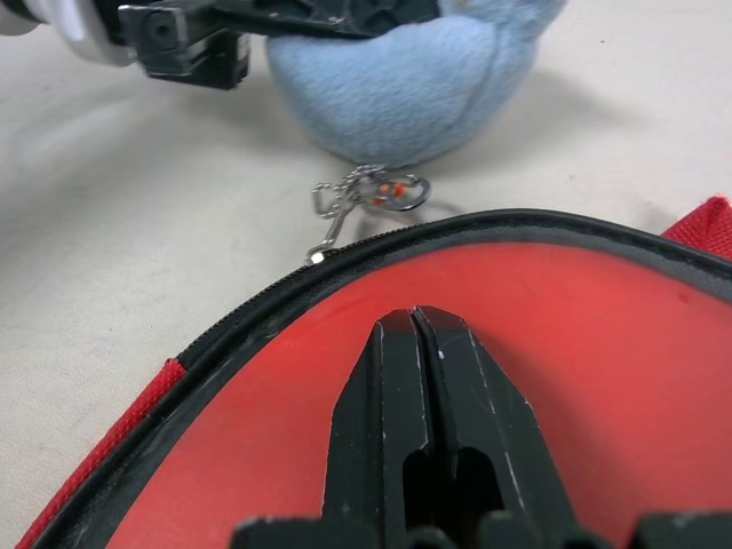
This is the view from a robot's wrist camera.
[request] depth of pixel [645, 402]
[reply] Roughly 9.4 centimetres from the viewpoint.
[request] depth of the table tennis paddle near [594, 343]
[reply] Roughly 10.1 centimetres from the viewpoint.
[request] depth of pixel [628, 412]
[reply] Roughly 9.2 centimetres from the viewpoint.
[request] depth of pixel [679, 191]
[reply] Roughly 14.4 centimetres from the viewpoint.
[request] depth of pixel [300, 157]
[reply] Roughly 16.9 centimetres from the viewpoint.
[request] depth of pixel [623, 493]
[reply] Roughly 8.3 centimetres from the viewpoint.
